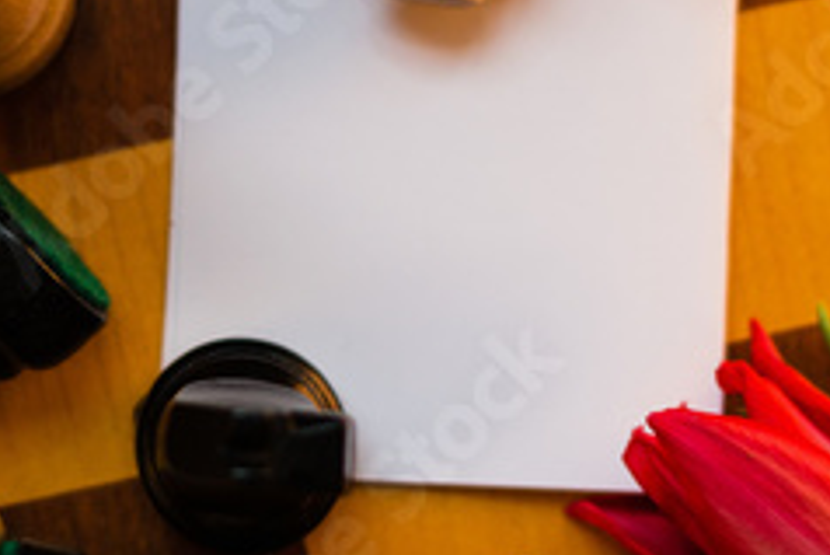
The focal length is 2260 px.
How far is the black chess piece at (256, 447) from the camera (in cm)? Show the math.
Edges: (134, 447), (351, 447)
Real span ≈ 3.2 cm
Apparent span = 351 − 134 = 217 px
Depth = focal length × real span / apparent span = 2260 × 3.2 / 217 = 33.3 cm
